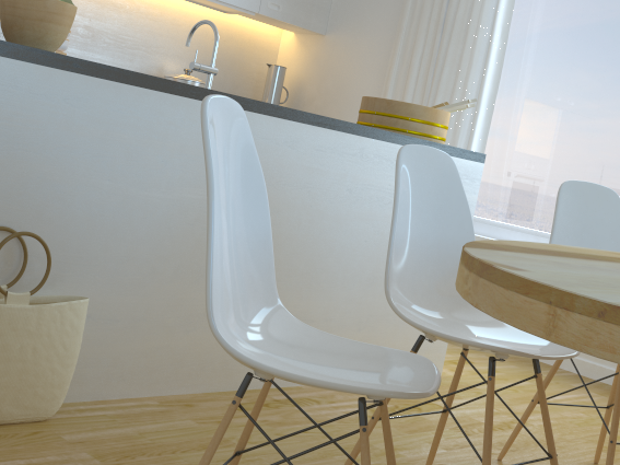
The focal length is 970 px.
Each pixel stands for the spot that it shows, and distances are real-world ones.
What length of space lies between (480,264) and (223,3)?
434cm

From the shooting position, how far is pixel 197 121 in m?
2.88

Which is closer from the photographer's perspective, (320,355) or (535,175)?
(320,355)

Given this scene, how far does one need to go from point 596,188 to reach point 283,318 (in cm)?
156

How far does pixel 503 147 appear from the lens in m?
5.28

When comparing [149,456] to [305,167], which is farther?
[305,167]

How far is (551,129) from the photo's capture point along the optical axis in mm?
5089

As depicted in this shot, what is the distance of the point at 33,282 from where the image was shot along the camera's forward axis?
8.47ft

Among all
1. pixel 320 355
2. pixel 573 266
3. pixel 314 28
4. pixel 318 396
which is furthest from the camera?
pixel 314 28

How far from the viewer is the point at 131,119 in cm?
270

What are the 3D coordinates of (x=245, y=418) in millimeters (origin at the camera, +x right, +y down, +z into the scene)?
(-194, 557, 2945)

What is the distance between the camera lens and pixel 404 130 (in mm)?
3851

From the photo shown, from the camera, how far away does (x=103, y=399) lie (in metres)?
2.84

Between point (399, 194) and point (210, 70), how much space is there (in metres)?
0.83

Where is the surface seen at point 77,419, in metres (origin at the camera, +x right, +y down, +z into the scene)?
(-0.63, 0.50, 2.62)

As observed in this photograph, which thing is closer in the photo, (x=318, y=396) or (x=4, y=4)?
(x=4, y=4)

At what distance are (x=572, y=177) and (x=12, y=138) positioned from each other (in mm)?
3309

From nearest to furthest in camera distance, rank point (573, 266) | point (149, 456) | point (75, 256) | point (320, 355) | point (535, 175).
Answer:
point (573, 266) → point (320, 355) → point (149, 456) → point (75, 256) → point (535, 175)

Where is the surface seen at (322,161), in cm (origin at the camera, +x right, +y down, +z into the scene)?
(4, -24, 331)

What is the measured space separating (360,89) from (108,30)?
5.06ft

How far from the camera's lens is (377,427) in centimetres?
314

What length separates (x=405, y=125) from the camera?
3.85 m

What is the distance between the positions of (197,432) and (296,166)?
964 mm
